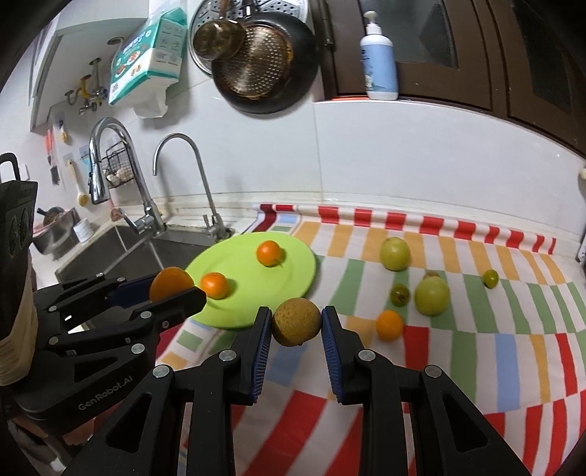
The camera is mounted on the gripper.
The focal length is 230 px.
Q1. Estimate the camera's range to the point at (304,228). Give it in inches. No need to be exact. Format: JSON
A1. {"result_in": 18}

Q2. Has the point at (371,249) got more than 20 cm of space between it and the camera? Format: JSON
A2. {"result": true}

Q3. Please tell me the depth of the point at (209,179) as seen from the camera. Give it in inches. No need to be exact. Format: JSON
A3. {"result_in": 22}

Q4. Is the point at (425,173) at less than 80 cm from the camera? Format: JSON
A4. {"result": true}

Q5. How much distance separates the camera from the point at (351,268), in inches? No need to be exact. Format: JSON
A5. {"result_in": 13}

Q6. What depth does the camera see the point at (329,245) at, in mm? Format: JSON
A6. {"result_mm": 403}

